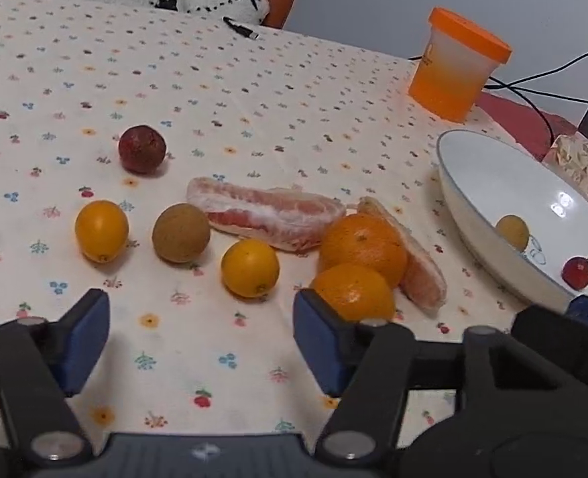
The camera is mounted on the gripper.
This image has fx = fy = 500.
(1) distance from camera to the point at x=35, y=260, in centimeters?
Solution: 18.5 cm
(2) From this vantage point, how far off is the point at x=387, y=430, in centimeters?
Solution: 7.2 cm
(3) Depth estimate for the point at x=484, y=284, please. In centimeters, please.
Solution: 30.3 cm
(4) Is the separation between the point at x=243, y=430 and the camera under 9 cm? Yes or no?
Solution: no
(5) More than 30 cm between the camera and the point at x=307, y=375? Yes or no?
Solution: no
